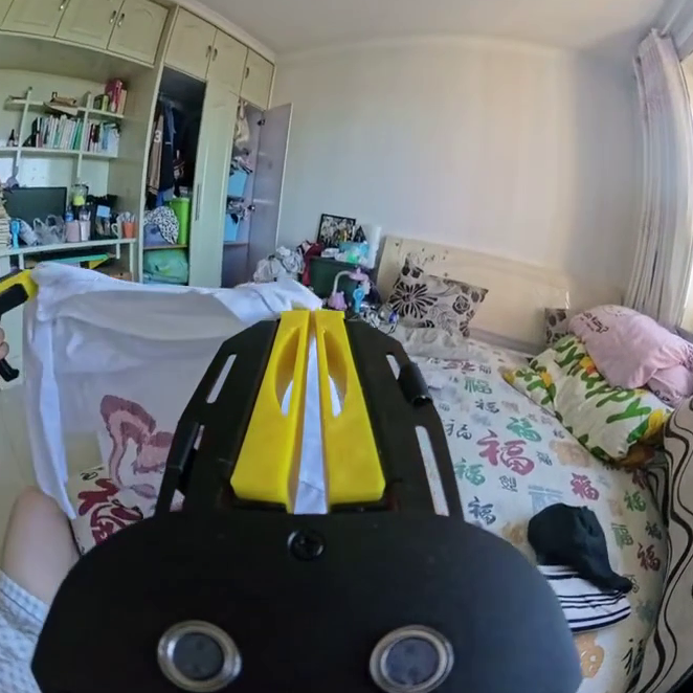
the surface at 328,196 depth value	7.8 feet.
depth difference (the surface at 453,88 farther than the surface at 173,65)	1.5 feet.
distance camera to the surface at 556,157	5.3 feet.
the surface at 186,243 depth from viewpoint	7.0 feet.
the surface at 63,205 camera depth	4.3 feet.
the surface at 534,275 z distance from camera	6.3 feet.
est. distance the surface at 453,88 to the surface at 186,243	8.4 feet.
